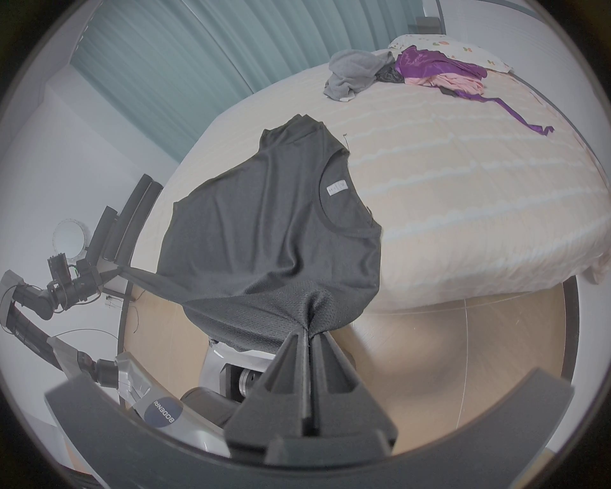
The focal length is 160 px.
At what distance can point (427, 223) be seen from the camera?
17.5cm

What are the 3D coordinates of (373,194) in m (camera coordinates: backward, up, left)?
(-0.224, 0.073, -0.100)

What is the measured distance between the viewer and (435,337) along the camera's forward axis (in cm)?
39.9

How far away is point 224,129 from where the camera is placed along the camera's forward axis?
2.427ft

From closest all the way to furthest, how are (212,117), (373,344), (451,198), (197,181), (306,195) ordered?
1. (451,198)
2. (306,195)
3. (373,344)
4. (197,181)
5. (212,117)

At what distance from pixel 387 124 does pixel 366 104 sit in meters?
0.13

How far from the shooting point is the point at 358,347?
19.23 inches

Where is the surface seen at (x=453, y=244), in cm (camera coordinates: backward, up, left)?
(-15.5, 0.0, -17.6)

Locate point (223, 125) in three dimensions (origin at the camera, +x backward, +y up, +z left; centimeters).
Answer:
(-82.2, 73.8, 50.9)

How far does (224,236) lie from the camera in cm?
30.2

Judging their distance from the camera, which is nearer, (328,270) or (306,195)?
(328,270)

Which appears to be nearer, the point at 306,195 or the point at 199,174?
the point at 306,195

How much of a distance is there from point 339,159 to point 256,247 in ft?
0.69

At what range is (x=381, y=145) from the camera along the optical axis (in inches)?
10.08

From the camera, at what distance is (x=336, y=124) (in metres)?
0.34

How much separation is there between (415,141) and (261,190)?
0.31 metres

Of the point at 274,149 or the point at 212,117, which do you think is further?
the point at 212,117

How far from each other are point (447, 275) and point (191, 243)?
48.7 cm

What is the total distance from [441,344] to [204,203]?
833 mm

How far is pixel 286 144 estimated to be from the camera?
1.193 feet

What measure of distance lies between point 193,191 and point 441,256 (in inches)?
25.60

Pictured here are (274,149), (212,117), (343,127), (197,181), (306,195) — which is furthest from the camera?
(212,117)

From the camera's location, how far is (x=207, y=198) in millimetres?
411
